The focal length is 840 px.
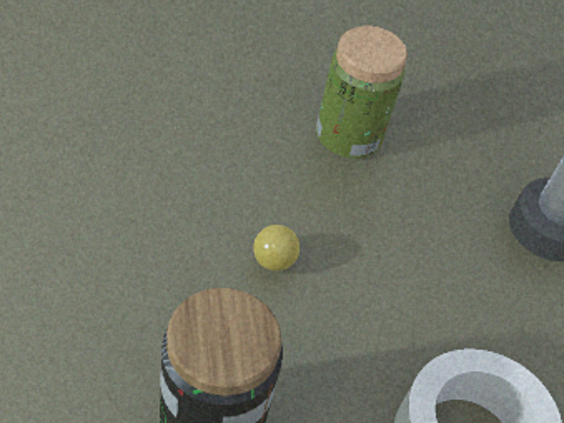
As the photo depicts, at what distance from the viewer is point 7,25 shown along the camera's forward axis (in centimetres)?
88.6

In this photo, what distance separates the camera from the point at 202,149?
0.813 m

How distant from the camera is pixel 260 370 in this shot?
513 millimetres

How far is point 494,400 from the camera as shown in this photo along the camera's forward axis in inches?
26.06

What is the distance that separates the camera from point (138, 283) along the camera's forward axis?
70.6cm

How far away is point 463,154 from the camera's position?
854mm

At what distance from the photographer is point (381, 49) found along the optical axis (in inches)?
30.00

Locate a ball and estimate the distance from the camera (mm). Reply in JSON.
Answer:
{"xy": [277, 247], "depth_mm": 704}

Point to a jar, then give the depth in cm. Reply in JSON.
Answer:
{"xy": [361, 92], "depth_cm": 75.9}
